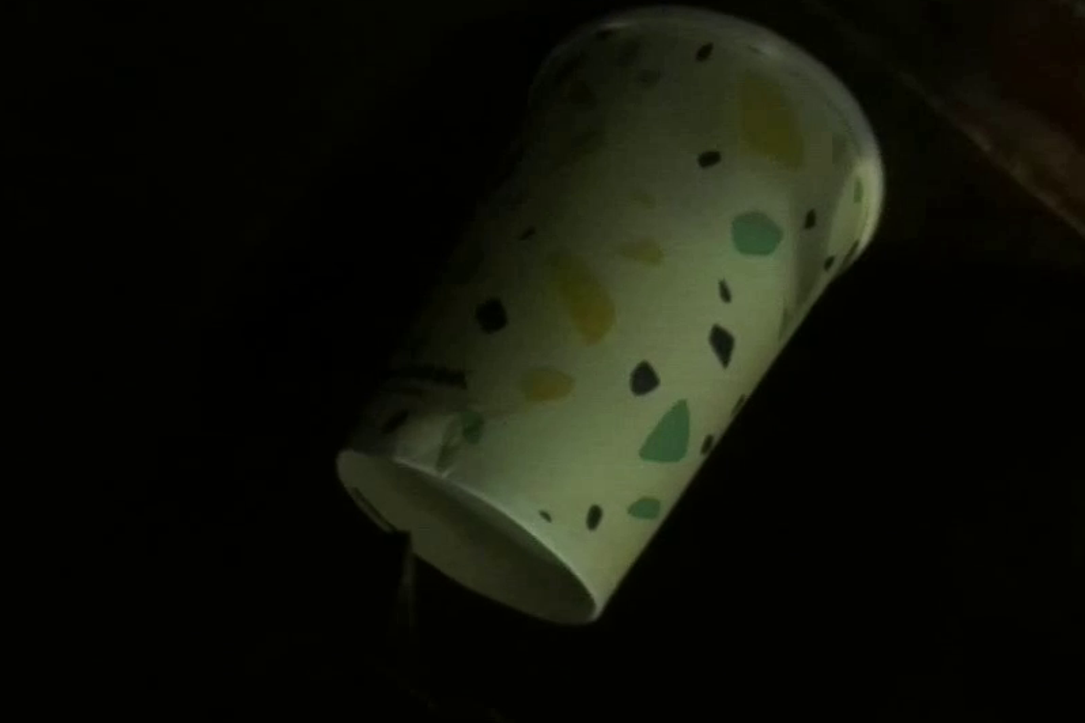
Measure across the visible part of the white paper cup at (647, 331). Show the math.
Physical size ≈ 6.5 cm
Edge pixels: (479, 210), (744, 402)
Apparent size = √((744 − 479)² + (402 − 210)²) = 327 px
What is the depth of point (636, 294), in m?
0.18
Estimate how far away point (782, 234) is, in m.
0.19
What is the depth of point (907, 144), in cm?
20.1
